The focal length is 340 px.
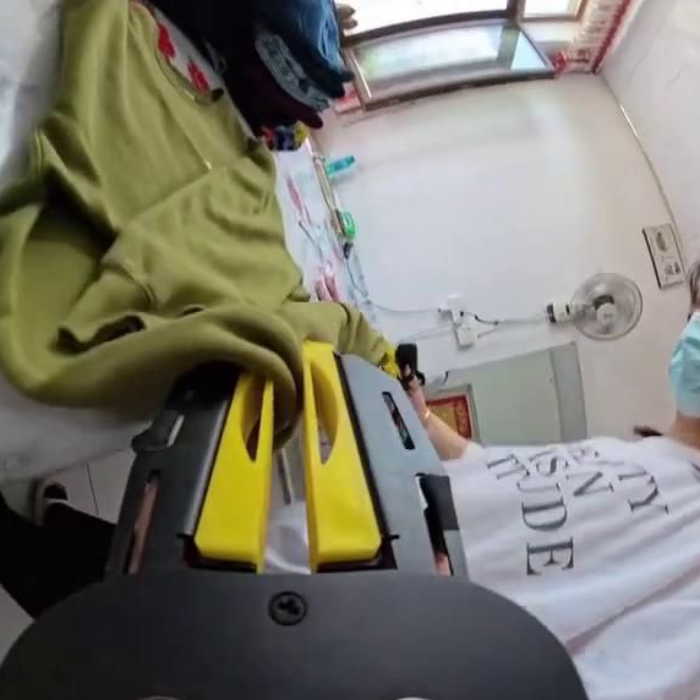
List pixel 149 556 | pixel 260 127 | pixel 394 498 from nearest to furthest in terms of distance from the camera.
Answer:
1. pixel 149 556
2. pixel 394 498
3. pixel 260 127

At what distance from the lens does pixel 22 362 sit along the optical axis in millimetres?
145

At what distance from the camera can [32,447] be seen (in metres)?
0.16

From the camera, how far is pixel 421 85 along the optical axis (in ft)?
7.27

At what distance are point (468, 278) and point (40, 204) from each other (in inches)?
106.21

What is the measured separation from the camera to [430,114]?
2482mm

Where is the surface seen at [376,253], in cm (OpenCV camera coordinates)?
(22.1, -76.4, 269.0)

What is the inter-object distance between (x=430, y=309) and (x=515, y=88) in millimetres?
2114

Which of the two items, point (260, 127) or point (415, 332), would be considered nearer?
point (260, 127)

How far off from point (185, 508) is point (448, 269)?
2.74 m

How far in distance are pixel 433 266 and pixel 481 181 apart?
0.81m

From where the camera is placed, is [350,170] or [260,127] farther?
[350,170]

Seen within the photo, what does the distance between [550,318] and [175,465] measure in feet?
9.57

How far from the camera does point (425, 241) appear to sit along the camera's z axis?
261.8cm

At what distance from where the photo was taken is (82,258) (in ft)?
0.69

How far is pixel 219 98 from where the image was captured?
577 mm

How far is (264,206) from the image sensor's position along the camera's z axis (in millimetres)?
639

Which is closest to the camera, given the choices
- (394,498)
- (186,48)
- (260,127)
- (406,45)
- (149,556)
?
(149,556)

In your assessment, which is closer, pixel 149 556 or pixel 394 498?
pixel 149 556

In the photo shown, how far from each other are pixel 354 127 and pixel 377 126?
0.20m

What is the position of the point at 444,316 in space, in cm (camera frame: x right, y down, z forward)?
(73.1, -25.5, 260.1)

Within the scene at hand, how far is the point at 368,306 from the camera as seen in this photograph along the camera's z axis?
2.56 metres

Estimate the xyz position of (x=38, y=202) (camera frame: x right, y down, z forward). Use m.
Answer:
(-0.227, -0.111, 0.171)
